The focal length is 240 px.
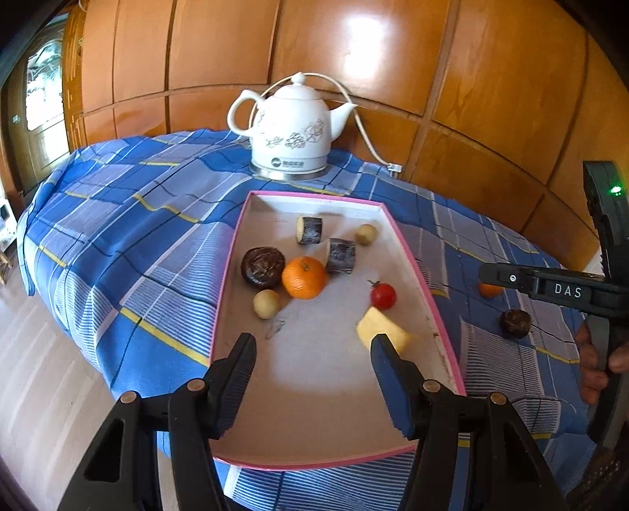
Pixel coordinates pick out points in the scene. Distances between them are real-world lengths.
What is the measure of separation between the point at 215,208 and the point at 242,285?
15.0 cm

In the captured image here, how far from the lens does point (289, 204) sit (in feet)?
1.052

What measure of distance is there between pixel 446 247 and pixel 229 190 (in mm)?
356

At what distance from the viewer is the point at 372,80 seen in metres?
0.397

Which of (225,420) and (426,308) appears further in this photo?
(426,308)

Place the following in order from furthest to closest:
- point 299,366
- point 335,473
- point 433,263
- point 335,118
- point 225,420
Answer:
point 335,118, point 433,263, point 299,366, point 335,473, point 225,420

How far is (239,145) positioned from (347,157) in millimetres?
262

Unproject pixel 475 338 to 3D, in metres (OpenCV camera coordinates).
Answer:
(0.191, 0.075, 0.227)

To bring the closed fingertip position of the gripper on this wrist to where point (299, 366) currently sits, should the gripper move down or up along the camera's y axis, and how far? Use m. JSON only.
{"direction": "down", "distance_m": 0.038}

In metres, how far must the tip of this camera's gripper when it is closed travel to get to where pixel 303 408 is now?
0.068

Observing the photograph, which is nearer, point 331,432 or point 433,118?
point 331,432

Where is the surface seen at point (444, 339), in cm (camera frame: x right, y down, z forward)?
(11.6, 5.7, 18.3)

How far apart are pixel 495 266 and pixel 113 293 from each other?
14.15 inches

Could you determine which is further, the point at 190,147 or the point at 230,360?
the point at 190,147

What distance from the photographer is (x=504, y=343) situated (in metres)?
0.226

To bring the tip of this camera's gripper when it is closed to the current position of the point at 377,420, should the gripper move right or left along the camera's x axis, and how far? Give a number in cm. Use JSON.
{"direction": "right", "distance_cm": 5.0}

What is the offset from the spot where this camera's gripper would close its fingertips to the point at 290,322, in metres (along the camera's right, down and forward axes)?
(-0.019, 0.007, 0.077)

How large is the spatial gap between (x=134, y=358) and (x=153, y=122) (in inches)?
33.75

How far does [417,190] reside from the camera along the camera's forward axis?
485mm

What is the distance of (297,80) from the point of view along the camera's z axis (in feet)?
1.057

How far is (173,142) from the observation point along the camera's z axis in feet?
1.770

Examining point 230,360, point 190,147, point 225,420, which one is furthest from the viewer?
point 190,147

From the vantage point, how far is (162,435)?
0.132 meters

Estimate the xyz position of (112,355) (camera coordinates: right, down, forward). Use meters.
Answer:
(-0.184, 0.075, 0.155)

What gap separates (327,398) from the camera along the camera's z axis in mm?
164

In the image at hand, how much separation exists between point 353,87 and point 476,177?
36.6 cm

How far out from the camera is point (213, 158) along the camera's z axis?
0.419 m
